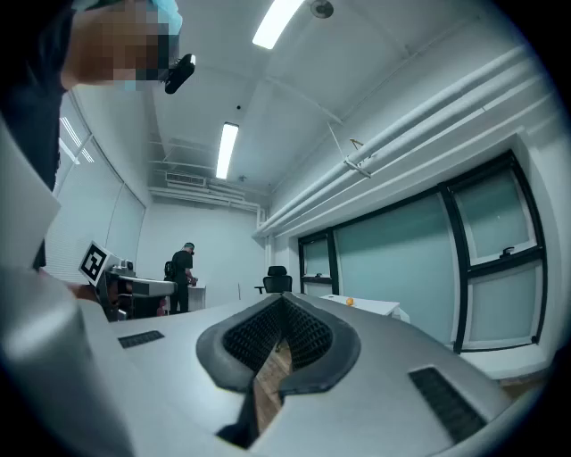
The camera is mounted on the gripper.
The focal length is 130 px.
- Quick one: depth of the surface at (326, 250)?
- 8.0 feet
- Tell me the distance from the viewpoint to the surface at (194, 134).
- 6.3 feet
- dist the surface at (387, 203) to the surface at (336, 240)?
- 3.5 feet
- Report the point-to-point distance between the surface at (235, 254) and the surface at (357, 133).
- 11.6 feet
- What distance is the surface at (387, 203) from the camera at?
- 4.5 feet
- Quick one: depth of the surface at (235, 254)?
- 11.0 feet
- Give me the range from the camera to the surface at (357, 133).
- 4.8 feet
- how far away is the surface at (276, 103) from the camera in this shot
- 5.2 feet
